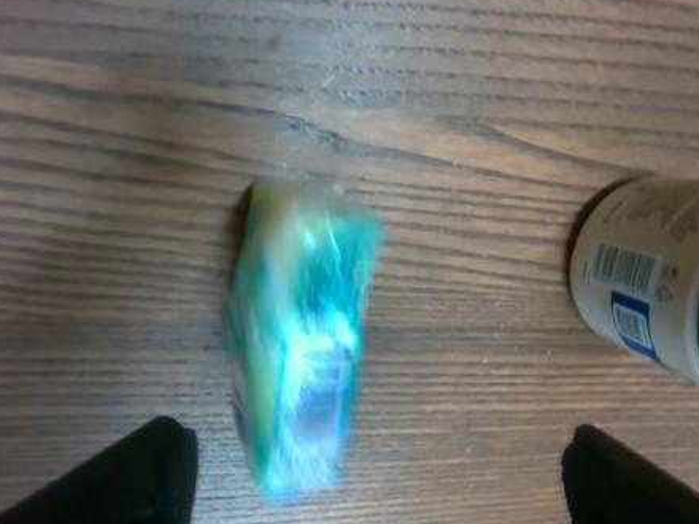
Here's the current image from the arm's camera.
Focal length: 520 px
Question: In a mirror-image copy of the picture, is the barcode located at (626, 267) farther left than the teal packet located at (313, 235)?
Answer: yes

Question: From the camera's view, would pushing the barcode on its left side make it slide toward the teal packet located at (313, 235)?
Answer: no

